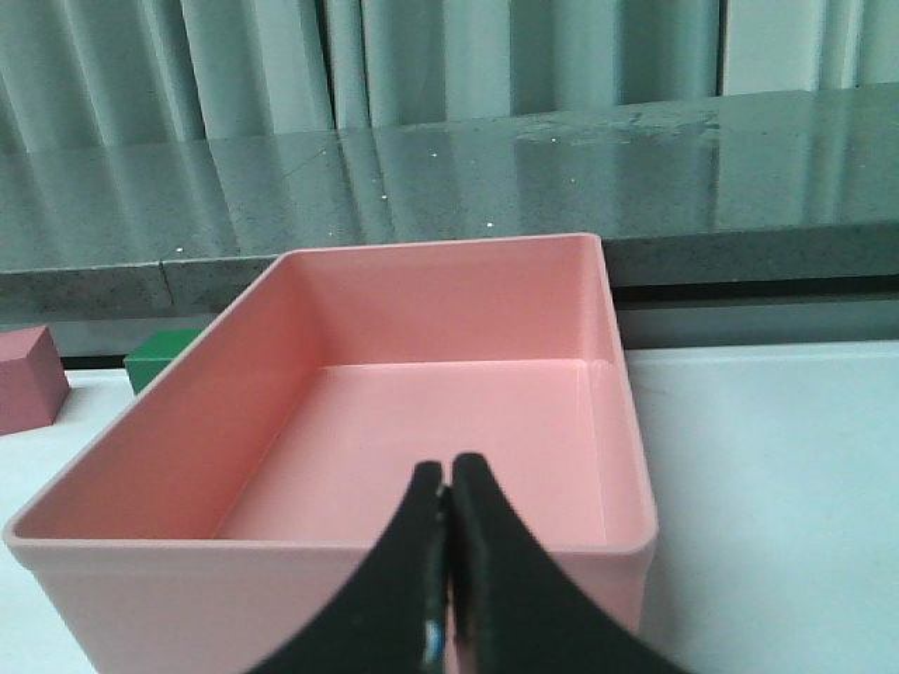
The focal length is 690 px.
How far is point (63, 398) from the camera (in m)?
0.56
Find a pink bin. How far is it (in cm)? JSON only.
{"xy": [304, 417], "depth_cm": 49.4}
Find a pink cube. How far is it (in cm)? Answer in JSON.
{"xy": [33, 378], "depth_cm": 51.8}
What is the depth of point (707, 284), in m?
0.52
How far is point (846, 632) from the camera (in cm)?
29.9
